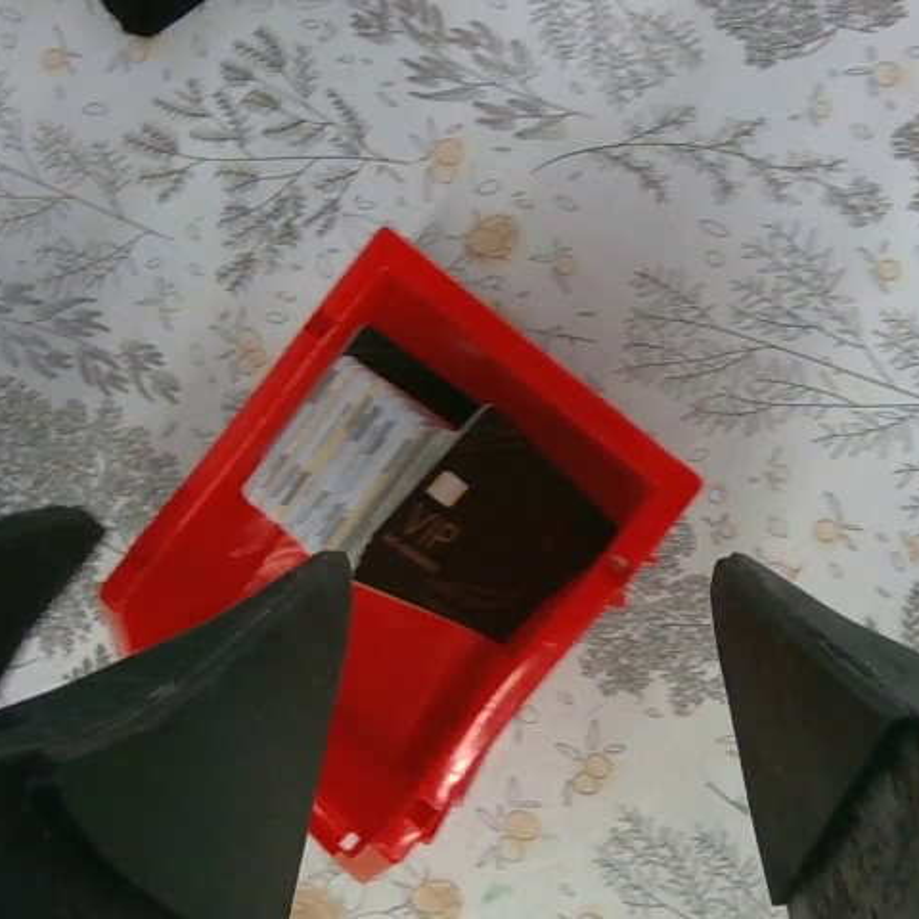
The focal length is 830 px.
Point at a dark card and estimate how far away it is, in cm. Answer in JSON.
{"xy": [494, 531], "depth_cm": 25.6}
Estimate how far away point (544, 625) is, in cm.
23.0
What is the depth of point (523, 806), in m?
0.308
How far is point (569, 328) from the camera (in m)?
0.311
